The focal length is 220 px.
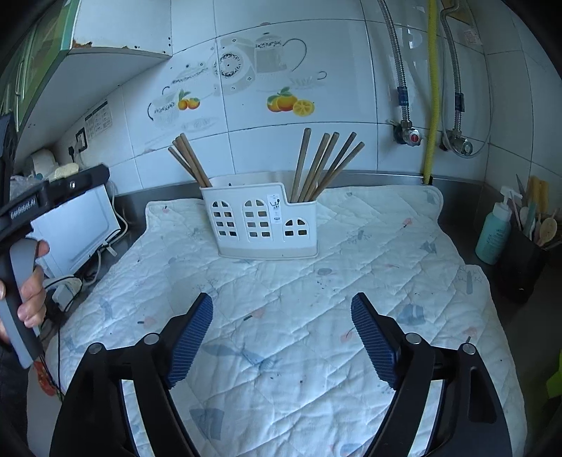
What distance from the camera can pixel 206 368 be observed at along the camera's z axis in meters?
0.216

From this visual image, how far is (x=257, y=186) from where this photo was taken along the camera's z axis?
0.317m

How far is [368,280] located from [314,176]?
17.8 cm

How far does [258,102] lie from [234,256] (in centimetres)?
32.9

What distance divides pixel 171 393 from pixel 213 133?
50.8 cm

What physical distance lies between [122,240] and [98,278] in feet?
0.656

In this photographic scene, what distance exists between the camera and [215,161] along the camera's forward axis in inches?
19.28

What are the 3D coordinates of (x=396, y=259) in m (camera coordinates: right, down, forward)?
(0.205, 0.037, 0.343)

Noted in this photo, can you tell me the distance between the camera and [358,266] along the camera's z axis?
1.132 feet

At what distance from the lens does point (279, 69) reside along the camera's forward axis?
349mm

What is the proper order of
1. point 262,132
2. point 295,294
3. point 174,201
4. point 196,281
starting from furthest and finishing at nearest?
1. point 174,201
2. point 262,132
3. point 196,281
4. point 295,294

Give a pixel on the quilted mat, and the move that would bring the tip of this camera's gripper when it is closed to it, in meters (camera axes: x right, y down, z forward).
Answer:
[281,299], offset (0.000, 0.051, 0.176)

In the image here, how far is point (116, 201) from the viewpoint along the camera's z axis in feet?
1.936

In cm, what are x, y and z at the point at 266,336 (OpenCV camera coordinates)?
(-1.8, 12.2, 25.2)

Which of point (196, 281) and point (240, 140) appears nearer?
point (196, 281)

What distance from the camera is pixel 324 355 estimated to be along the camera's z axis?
221 mm

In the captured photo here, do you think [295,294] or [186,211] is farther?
[186,211]

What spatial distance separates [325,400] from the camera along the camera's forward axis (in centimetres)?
17.3
